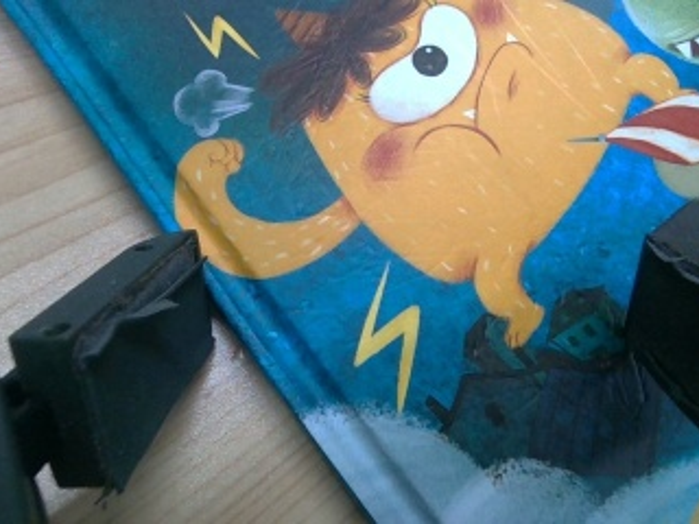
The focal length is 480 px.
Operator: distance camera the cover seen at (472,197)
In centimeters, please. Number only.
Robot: 10.5
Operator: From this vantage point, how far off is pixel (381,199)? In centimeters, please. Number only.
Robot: 10.3
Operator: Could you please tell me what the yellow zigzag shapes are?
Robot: They are drawings of lightning bolts.
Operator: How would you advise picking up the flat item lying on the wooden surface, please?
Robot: Grip it gently by an edge and keep it level, taking care not to scratch or bend it.
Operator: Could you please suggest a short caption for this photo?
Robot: Gripper reaching over an illustrated book
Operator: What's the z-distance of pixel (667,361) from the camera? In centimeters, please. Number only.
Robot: 8.0
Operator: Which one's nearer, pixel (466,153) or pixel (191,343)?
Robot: pixel (191,343)
